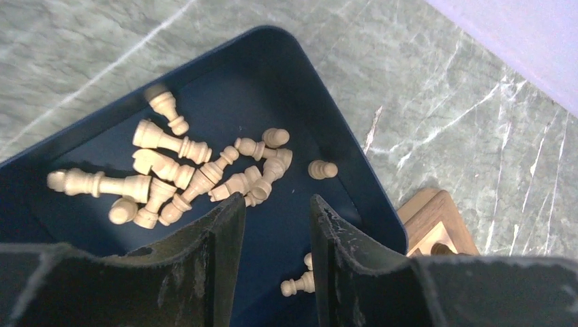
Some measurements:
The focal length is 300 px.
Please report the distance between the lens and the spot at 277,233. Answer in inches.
9.0 inches
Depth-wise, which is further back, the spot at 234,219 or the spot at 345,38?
the spot at 345,38
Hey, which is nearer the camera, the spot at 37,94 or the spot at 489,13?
the spot at 37,94
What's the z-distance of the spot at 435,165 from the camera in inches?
11.3 inches
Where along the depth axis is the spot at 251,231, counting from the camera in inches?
8.8 inches
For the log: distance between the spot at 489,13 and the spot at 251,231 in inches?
11.8 inches
